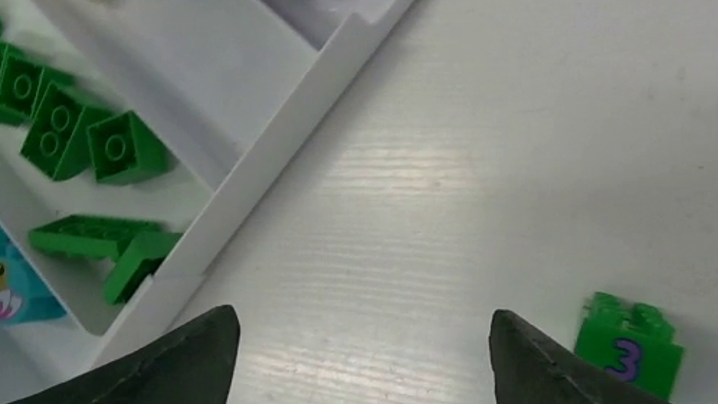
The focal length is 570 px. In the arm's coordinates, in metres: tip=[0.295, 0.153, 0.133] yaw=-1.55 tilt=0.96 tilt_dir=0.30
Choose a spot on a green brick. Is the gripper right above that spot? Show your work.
Green brick: at (626, 341)
Spot straight below the gripper: (468, 300)
Gap right in the image ≈ 0.066 m
Gap up in the image ≈ -0.008 m
Image right, in the arm's axes = (cos(yaw), sin(yaw)) = (cos(-1.55), sin(-1.55)) = (0.021, -1.000)
Image up, in the arm's axes = (-sin(yaw), cos(yaw)) = (1.000, 0.021)
Move = gap right × image right + gap up × image up = 0.066 × (0.021, -1.000) + (-0.008) × (1.000, 0.021) = (-0.007, -0.066) m
Goal = tip + move = (0.295, 0.153) + (-0.007, -0.066) = (0.288, 0.087) m
Distance to move = √((-0.007)² + (-0.066)²) = 0.066 m
Lined up (within 0.02 m)? 0.066 ≥ 0.02, so no
